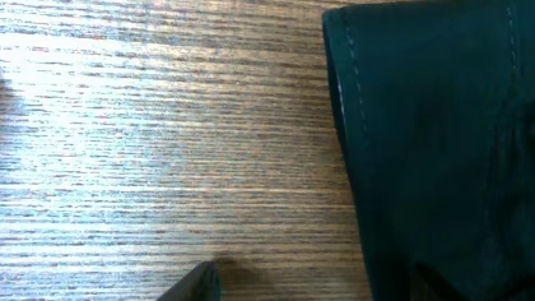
Q: I need to center on the dark garment located at (527, 95). Shift left or right? Reply in plain English.
A: Right, judging by the image.
Q: depth from camera for the dark garment located at (527, 95)
Reply in plain English.
A: About 11.2 centimetres from the camera.
Q: how about the dark garment located at (527, 95), up or down from the gripper's centerline in the gripper cam? Reply in plain English.
A: In the picture, up.
